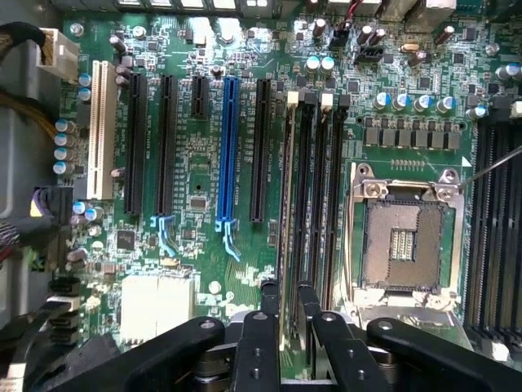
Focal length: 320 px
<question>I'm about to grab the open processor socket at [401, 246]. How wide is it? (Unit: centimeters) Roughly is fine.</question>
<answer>7 cm</answer>
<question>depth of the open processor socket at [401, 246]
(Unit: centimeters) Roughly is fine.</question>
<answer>21 cm</answer>
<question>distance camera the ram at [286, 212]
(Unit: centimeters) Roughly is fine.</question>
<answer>21 cm</answer>
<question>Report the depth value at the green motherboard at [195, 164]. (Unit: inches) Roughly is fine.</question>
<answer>8 in</answer>
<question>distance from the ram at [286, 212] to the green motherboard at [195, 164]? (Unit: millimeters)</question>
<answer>68 mm</answer>
